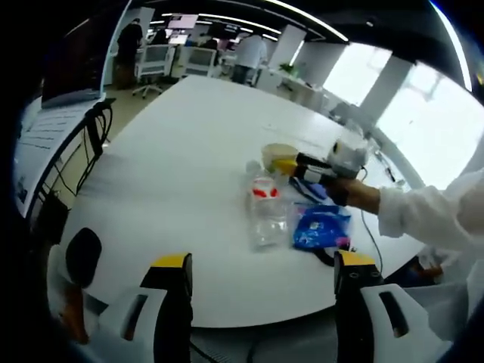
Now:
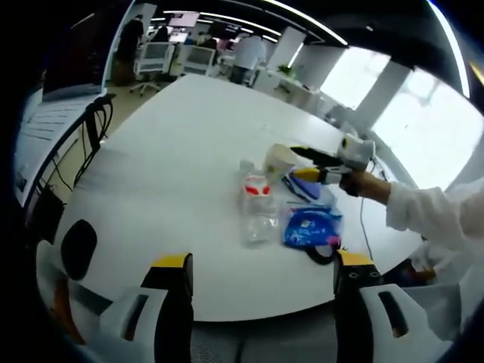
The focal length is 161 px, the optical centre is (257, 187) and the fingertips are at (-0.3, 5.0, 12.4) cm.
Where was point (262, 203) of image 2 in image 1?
[270, 206]
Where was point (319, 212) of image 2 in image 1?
[328, 213]
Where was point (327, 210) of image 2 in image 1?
[335, 211]
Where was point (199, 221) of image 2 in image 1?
[205, 225]
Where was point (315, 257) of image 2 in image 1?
[325, 259]
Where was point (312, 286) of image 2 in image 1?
[320, 289]
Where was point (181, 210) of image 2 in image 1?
[186, 215]
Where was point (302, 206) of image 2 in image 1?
[311, 208]
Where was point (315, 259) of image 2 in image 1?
[325, 260]
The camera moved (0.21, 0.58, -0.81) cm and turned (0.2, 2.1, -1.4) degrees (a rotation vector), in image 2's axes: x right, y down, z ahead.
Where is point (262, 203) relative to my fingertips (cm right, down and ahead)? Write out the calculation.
Match in image 1: (270, 206)
Lens distortion: small
With the camera's turn undone = (270, 206) rotated by (-0.2, -2.1, 1.4) degrees = (264, 207)
Shift in y = 207 − 203 = 4 px, too small to triangulate
Estimated depth ≈ 28.1 cm
Right of the camera = (x − centre x) × depth ÷ focal length = (262 − 257) × 28.1 ÷ 161 = 0.9 cm
Down from the camera = (y − centre y) × depth ÷ focal length = (203 − 187) × 28.1 ÷ 161 = 2.8 cm
From the fingertips = (right, down, depth) − fingertips = (0.9, 2.8, 28.1) − (-0.3, 5.0, 12.4) = (1.2, -2.2, 15.7) cm
Between the fingers? no
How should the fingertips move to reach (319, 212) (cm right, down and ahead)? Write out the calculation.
Match in image 1: (328, 213)
Lens distortion: small
With the camera's turn undone = (328, 213) rotated by (-0.2, -2.1, 1.4) degrees = (320, 215)
Shift in y = 215 − 212 = 3 px, too small to triangulate
Estimated depth ≈ 32.5 cm
Right of the camera ≈ 13.3 cm
Down from the camera ≈ 5.5 cm
From the fingertips = (right, down, depth) − fingertips = (13.3, 5.5, 32.5) − (-0.3, 5.0, 12.4) = (13.6, 0.5, 20.1) cm
Between the fingers? no
